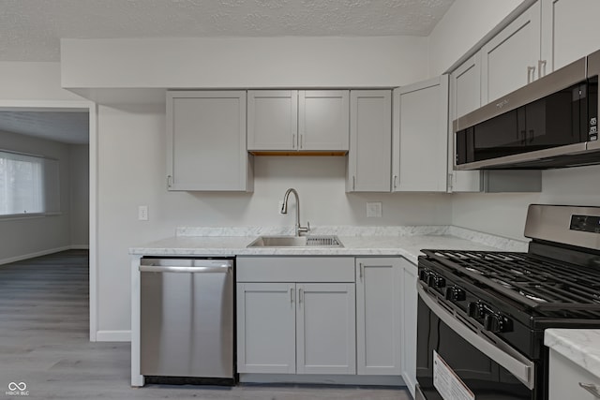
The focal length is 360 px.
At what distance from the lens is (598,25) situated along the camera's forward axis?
3.66 feet

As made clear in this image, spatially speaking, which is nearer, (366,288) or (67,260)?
(366,288)

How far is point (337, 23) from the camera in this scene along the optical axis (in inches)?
92.6

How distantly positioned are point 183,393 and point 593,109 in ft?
7.99

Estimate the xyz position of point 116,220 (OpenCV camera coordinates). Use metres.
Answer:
(-1.52, 0.17, 2.97)

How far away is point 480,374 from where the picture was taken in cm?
114

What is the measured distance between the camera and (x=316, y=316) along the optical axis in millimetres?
2221

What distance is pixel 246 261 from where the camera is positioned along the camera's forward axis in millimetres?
2221

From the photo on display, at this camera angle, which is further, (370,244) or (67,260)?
(67,260)

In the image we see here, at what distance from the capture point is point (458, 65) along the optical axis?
7.01 feet

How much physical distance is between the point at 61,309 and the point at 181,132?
2.60m

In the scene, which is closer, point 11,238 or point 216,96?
point 216,96

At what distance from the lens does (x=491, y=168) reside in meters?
1.85

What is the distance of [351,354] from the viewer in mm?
2223

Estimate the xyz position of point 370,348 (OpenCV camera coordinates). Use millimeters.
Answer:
(440, 922, 2225)

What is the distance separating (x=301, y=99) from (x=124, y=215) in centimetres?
175

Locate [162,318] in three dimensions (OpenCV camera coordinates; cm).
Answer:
(-85, 74, 222)

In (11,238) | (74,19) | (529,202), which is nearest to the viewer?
(529,202)

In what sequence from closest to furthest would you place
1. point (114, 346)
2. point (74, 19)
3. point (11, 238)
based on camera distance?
point (74, 19) < point (114, 346) < point (11, 238)

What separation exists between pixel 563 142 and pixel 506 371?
0.71 metres

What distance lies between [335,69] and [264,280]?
1522mm

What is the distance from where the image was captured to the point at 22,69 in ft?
9.83

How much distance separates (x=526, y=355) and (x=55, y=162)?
885cm
